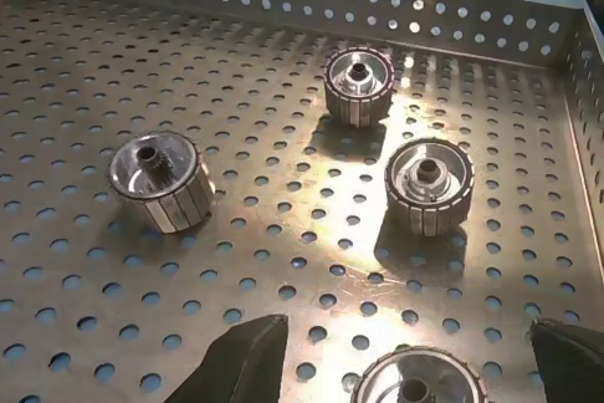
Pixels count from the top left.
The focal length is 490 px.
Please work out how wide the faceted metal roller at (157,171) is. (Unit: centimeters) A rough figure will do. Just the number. 3
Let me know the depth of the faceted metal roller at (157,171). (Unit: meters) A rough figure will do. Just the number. 0.18
